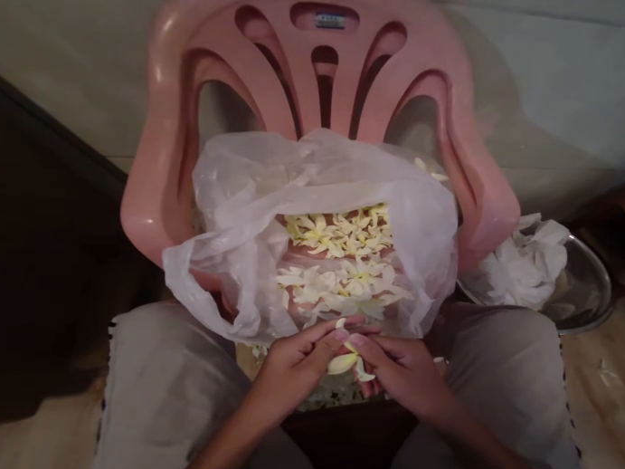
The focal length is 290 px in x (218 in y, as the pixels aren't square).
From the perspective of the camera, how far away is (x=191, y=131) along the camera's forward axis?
1.737ft

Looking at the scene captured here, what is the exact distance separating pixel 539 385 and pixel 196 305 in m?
0.446

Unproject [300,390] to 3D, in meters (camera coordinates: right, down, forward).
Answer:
(-0.013, 0.190, 0.243)

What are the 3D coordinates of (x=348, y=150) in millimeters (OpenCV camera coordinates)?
(61, -177, 491)

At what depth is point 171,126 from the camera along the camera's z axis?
1.576ft

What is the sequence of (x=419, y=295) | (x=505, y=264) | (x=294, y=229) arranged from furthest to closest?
(x=505, y=264) → (x=294, y=229) → (x=419, y=295)

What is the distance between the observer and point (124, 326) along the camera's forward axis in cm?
39.1

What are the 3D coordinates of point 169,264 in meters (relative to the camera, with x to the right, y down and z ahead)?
(-0.173, 0.052, 0.382)

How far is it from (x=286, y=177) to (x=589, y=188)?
1122mm

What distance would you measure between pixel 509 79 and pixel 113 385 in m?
0.933

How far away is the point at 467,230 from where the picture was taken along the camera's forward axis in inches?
18.44

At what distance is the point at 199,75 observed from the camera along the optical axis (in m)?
0.522

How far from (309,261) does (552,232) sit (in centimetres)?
71.4

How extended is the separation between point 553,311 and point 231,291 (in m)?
1.209

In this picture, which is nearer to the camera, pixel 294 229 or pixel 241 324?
pixel 241 324

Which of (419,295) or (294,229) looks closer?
(419,295)

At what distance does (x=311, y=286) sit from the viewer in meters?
0.446

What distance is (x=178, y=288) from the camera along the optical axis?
376 millimetres

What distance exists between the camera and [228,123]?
2.390 ft

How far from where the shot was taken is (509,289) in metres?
0.847

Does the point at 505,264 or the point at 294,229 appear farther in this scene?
the point at 505,264

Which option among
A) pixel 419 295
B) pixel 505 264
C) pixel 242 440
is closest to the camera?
pixel 242 440

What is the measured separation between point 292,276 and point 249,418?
0.819 ft
